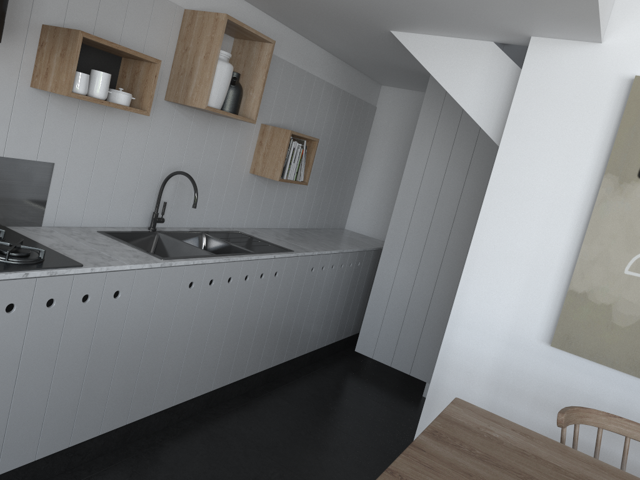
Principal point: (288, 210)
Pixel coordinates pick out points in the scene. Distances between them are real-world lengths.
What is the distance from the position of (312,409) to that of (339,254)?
1109 mm

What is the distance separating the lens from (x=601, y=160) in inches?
96.0

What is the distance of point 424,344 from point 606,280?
1838 mm

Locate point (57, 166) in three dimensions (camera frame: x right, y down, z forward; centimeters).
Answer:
(-105, -20, 251)

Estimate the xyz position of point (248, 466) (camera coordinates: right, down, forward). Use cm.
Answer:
(-19, 122, 263)

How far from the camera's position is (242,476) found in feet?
8.33

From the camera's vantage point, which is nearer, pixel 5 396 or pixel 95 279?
pixel 5 396

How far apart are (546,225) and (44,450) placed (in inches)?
91.9

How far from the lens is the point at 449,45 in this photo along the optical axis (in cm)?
296

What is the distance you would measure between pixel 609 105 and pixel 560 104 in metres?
0.20

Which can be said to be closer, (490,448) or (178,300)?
(490,448)

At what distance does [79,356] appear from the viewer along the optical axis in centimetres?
216

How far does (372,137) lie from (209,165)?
2268 mm

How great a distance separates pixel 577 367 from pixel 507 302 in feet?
1.29

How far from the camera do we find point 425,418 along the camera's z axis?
2.80 metres

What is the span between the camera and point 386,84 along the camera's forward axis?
509cm

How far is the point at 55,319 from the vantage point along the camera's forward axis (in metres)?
2.02

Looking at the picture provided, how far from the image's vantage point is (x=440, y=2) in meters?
2.44

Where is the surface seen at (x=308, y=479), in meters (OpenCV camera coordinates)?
(0.10, 1.29, 2.65)

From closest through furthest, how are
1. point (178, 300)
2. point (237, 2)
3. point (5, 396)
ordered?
1. point (5, 396)
2. point (178, 300)
3. point (237, 2)

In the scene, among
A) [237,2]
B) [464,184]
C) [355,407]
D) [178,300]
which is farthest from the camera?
[464,184]

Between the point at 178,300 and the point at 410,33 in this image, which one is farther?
the point at 410,33

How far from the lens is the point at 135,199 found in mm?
2960
